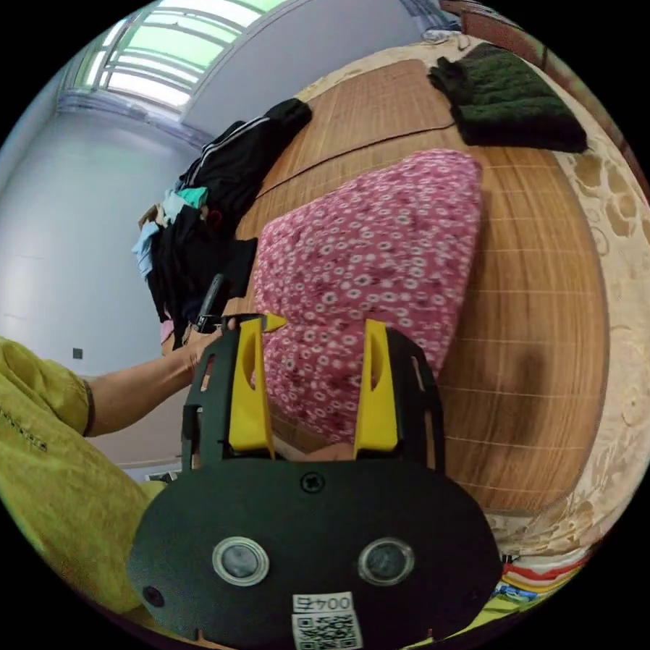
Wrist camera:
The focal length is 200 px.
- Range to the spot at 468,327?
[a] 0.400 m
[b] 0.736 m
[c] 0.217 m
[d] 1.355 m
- [c] 0.217 m
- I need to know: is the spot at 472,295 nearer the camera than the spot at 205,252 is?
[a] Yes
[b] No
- [a] Yes
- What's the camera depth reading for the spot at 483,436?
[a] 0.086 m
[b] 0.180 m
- [b] 0.180 m
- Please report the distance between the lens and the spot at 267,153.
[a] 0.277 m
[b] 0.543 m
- [b] 0.543 m
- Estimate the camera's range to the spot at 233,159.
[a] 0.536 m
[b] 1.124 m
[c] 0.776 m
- [a] 0.536 m
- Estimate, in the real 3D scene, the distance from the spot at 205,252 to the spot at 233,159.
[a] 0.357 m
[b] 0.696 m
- [a] 0.357 m
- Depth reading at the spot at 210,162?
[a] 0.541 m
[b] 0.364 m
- [a] 0.541 m
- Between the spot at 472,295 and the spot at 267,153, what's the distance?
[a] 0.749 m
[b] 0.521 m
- [a] 0.749 m
